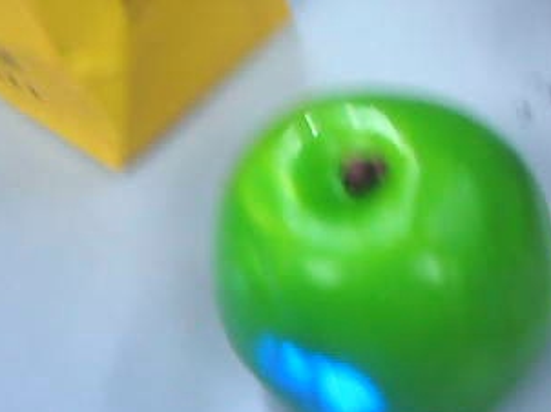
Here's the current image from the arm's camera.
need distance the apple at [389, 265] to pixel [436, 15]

6.3 inches

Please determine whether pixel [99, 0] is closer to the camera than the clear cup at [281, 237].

Not found

